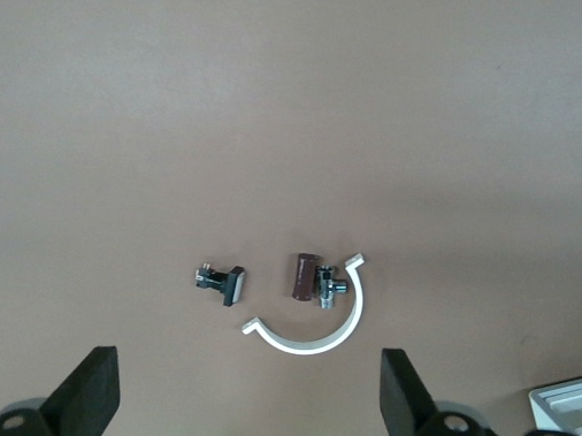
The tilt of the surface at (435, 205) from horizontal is 0 deg.
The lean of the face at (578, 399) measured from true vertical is 56 deg.
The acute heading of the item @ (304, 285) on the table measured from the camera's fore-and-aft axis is 4 deg.
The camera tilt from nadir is 12 deg.
